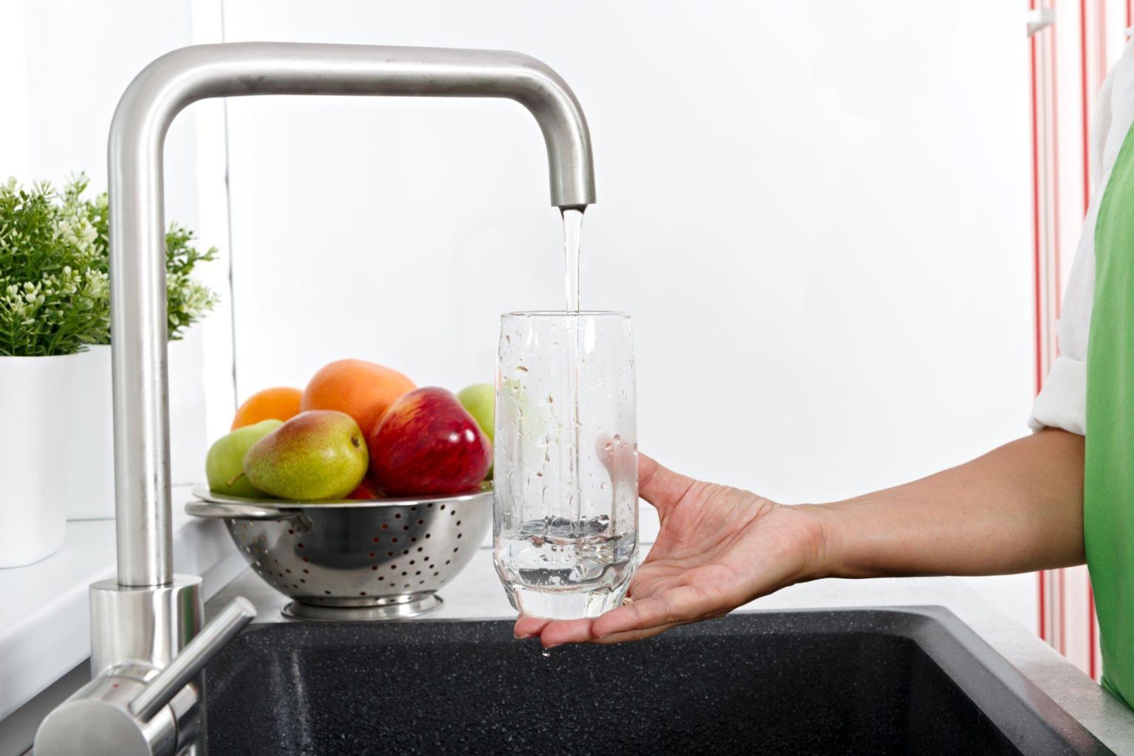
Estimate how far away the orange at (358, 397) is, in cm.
95.7
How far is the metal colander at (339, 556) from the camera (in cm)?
89.0
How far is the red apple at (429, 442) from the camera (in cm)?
88.2
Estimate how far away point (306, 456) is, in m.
0.86
